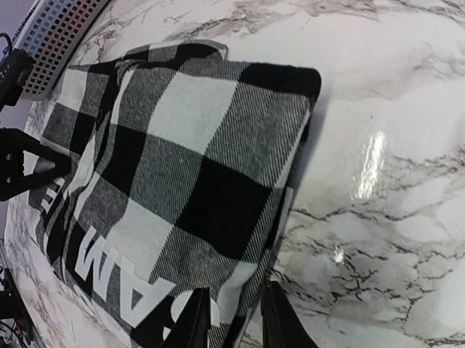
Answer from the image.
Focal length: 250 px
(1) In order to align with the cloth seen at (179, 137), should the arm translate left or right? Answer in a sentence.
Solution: Aligning the TCP with the cloth seen at (179, 137) requires a shift to the left.
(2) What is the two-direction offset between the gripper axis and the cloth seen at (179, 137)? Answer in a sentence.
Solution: To center the cloth seen at (179, 137) on the tool axis, the gripper moves 2.5 centimeters left and 4.9 centimeters up.
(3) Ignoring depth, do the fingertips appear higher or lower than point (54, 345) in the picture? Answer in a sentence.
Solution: In the picture, the fingertips appear higher than point (54, 345).
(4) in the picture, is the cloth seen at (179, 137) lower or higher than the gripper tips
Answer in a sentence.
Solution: The cloth seen at (179, 137) is higher in the picture.
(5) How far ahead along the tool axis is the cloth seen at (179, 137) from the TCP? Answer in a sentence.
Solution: The approach depth from the fingertips to the cloth seen at (179, 137) is about 5.9 centimeters.
